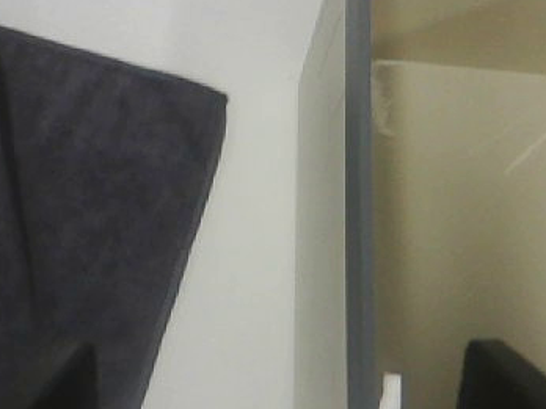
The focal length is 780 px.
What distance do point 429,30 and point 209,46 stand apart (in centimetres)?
13.5

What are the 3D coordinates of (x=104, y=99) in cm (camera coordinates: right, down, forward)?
(-10.0, -6.3, 46.8)

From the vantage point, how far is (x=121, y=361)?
0.427 metres

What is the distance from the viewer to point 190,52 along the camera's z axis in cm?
48.6

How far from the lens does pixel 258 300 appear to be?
0.448 metres

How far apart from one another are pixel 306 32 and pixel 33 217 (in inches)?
8.05

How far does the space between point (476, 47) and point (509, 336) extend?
0.177 metres

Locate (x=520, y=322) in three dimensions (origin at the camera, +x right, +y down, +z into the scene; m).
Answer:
(0.147, 0.070, 0.467)

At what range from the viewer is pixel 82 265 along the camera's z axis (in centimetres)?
43.8

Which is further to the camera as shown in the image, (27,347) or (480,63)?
(480,63)

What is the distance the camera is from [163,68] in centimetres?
48.0

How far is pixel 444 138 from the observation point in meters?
0.493

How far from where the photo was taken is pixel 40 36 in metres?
0.472

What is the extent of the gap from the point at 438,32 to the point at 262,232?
16.0 centimetres

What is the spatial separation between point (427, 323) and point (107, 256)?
0.617ft

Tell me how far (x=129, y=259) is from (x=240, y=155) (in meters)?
0.091

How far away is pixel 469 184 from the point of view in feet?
1.600

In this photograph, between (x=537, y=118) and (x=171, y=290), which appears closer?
(x=171, y=290)

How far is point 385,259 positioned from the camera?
0.466m

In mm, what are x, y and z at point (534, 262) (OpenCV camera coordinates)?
(159, 35, 480)
